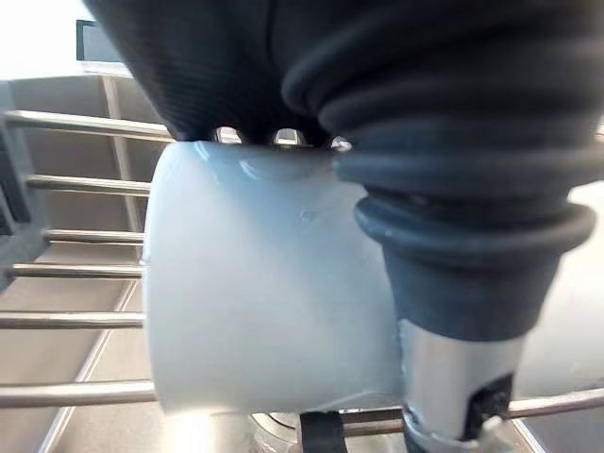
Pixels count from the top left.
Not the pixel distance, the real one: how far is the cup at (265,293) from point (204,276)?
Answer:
~1.6 cm.
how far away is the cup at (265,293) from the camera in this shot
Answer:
~7.2 cm.
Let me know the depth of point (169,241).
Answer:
~7.4 cm.
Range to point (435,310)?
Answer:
~6.2 cm.
